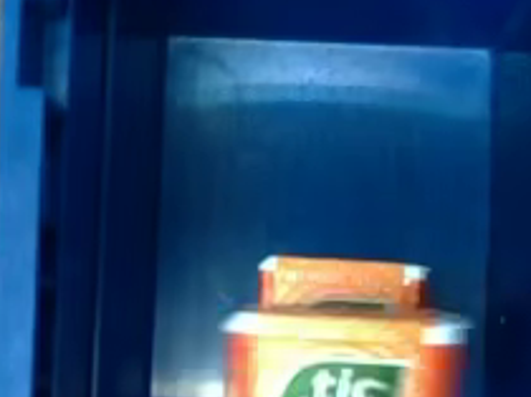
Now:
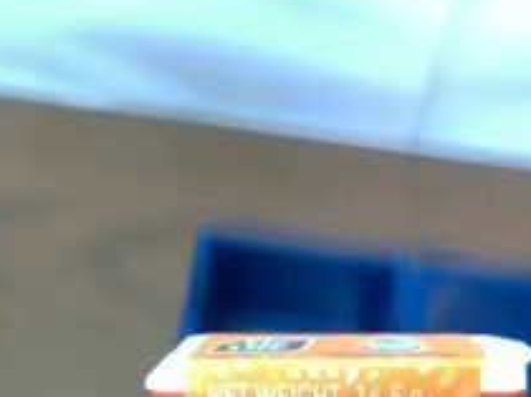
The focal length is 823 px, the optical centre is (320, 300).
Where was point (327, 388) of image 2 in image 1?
moved
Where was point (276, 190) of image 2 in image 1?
out of view
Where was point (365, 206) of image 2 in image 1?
out of view
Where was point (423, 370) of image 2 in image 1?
moved
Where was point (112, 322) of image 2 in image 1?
out of view
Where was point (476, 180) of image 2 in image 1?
out of view
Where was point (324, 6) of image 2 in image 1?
out of view
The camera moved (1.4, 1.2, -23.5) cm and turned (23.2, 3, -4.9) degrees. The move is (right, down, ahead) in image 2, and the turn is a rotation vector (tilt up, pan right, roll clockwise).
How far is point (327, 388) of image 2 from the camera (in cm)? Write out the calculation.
In image 1: it moved, so can't triangulate
Depth by eye ~ 7.4 cm
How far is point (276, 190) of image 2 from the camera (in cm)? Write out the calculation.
In image 1: out of view, so can't triangulate
Depth by eye ~ 49.1 cm
